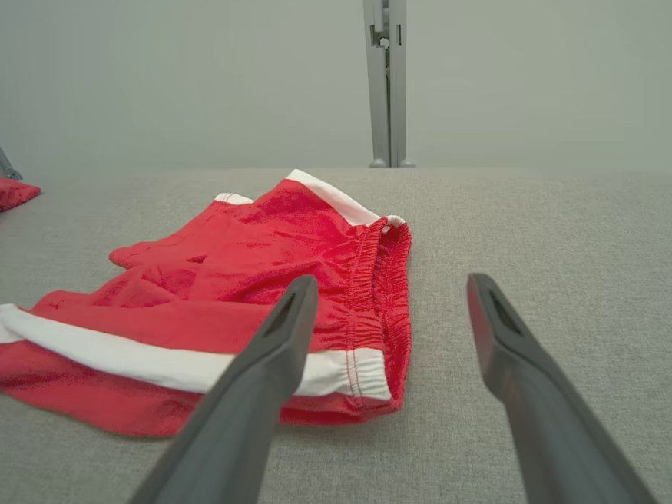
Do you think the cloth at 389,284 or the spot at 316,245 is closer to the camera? the cloth at 389,284
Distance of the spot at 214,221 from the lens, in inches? 15.8 in
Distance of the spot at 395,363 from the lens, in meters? 0.220 m
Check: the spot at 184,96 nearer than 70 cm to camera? no
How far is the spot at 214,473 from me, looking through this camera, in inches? 2.3 in
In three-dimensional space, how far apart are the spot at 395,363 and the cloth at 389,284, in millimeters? 80 mm
